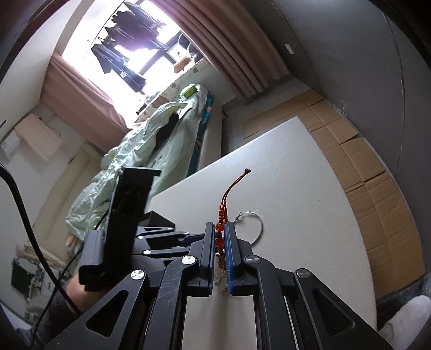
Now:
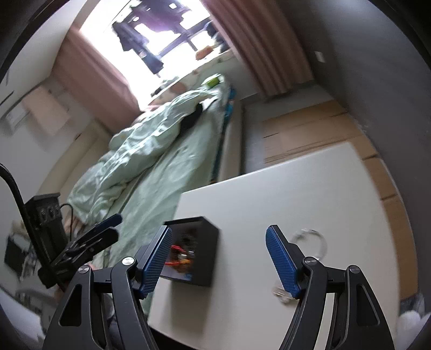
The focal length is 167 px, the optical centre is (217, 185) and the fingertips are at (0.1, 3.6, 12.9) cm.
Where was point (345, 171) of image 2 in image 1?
[292, 144]
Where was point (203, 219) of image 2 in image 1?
[153, 214]
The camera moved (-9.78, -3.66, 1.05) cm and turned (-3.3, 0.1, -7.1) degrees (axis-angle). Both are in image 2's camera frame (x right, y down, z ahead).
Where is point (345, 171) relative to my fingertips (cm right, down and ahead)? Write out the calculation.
Same point in image 1: (292, 144)
Lens distortion: too large to triangulate
Depth ≈ 22.4 cm
Right of the camera ≈ 22.0 cm
Down from the camera ≈ -2.4 cm
Offset = (right, down, depth) − fingertips = (22.0, -2.4, 22.4) − (0.1, 3.6, 12.9) = (21.9, -6.0, 9.5) cm
If I closed now, would that point be between the fingertips? no
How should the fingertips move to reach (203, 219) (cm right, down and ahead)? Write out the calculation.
Same point in image 1: (153, 214)
Lens distortion: too large to triangulate
Depth ≈ 27.7 cm
Right of the camera ≈ -2.4 cm
Down from the camera ≈ 5.9 cm
Offset = (right, down, depth) − fingertips = (-2.4, 5.9, 27.7) − (0.1, 3.6, 12.9) = (-2.5, 2.3, 14.8) cm
If I closed now, would that point be between the fingertips? no
